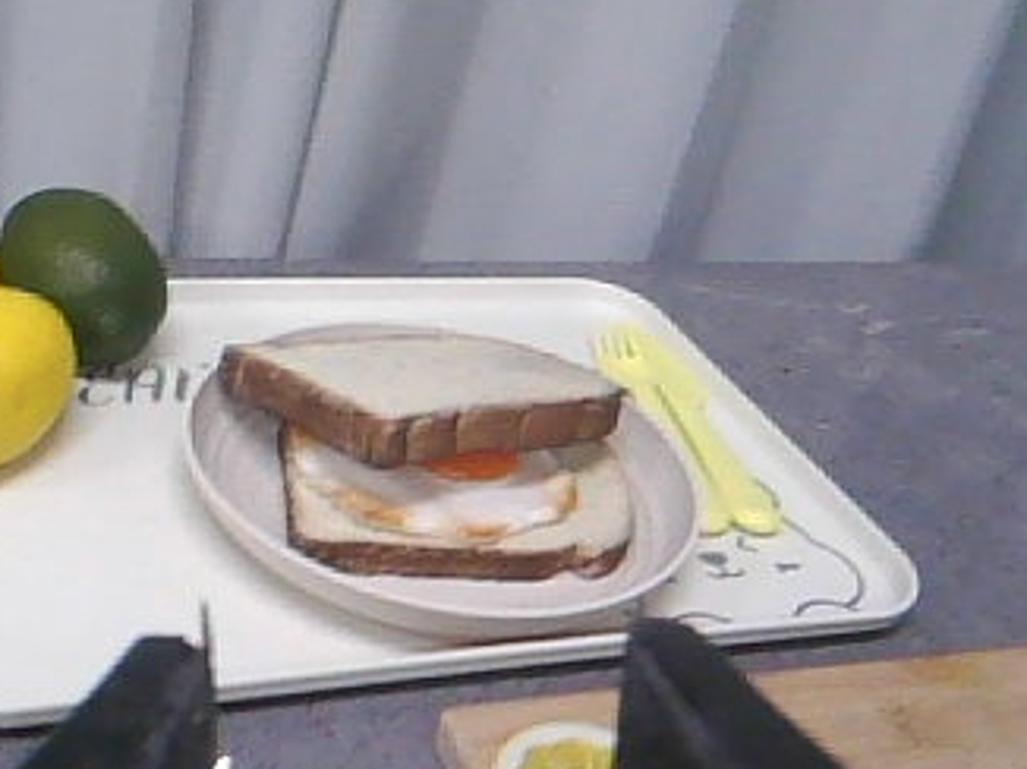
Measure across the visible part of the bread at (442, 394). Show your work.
Real span ≈ 14.1 cm
Opposite edges: (262, 408), (610, 381)
Apparent span = √((610 - 262)² + (408 - 381)²) = 349 px
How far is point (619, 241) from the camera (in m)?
0.864
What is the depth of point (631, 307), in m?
0.761
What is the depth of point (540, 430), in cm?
56.7
